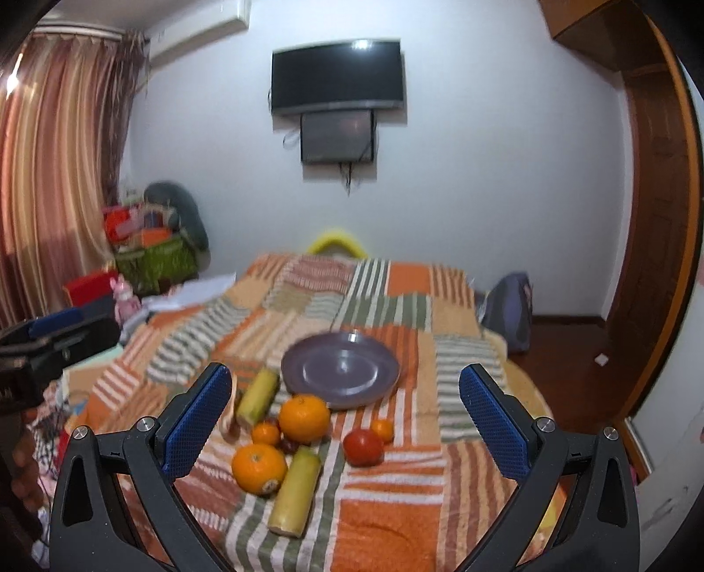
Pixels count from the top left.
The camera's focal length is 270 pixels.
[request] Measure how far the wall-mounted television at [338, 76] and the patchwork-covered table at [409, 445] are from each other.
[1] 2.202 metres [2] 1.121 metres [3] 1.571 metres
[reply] 3
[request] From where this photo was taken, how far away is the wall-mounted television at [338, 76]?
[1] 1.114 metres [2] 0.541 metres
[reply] 1
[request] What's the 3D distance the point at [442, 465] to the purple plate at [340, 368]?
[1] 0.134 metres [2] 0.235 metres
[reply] 2
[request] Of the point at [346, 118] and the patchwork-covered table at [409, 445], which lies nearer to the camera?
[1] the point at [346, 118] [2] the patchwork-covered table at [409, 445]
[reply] 2
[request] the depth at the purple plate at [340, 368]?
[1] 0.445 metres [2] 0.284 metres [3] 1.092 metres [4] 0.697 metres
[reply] 1
